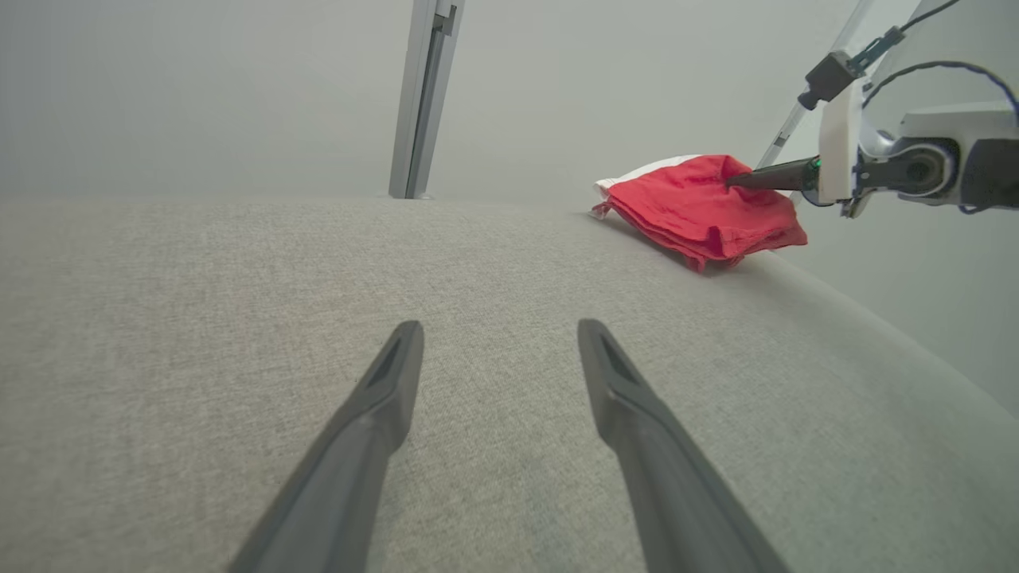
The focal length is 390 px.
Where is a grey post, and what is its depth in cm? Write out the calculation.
Location: (411, 140)
Edges: (401, 94), (443, 101)
Size in pixels = √((443 − 401)² + (101 − 94)²) = 43 px
Actual size ≈ 6.1 cm
Depth = focal length × actual size / size in pixels = 390 × 6.1 / 43 = 55.3 cm
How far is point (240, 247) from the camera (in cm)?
21.7
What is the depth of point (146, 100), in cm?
39.0
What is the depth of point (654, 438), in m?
0.07
